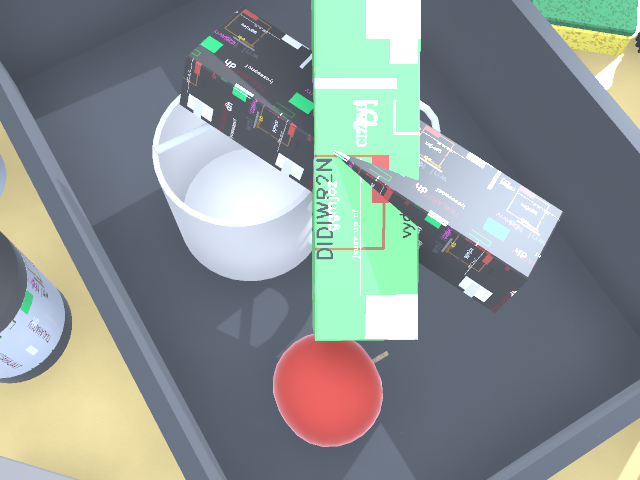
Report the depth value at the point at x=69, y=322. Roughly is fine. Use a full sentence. The point at x=69, y=322 has a depth from the camera of 46 cm.
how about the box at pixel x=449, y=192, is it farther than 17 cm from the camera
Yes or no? Yes
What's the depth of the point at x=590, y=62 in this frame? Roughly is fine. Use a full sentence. The distance between the lens and the point at x=590, y=62 is 53 cm.
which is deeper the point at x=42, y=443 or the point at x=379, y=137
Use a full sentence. Of the point at x=42, y=443 and the point at x=379, y=137, the camera is farther from the point at x=42, y=443.
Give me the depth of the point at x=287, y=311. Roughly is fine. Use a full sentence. As far as I can tell, the point at x=287, y=311 is 47 cm from the camera.
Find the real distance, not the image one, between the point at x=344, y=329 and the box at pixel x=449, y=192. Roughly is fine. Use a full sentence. The distance of the point at x=344, y=329 from the box at pixel x=449, y=192 is about 8 cm.
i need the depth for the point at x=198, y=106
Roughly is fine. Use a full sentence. As far as I can tell, the point at x=198, y=106 is 39 cm from the camera.
